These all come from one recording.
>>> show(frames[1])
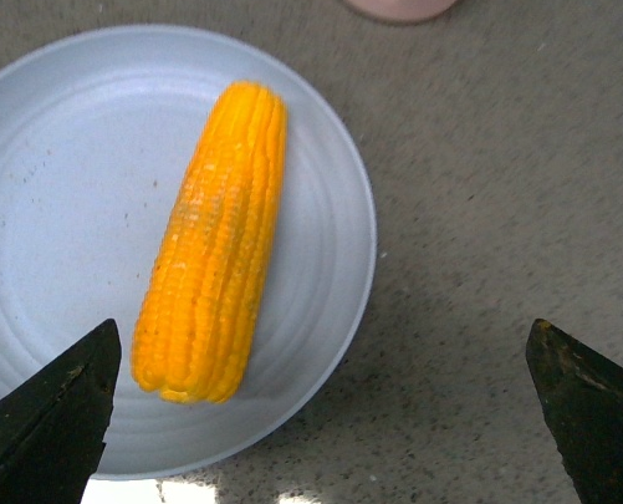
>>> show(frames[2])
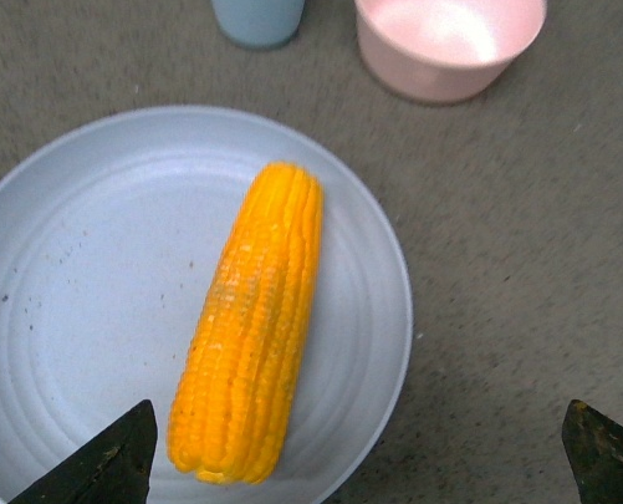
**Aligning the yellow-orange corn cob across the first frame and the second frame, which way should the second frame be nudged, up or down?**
Up

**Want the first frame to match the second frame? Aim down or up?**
Up

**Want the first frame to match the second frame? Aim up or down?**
Up

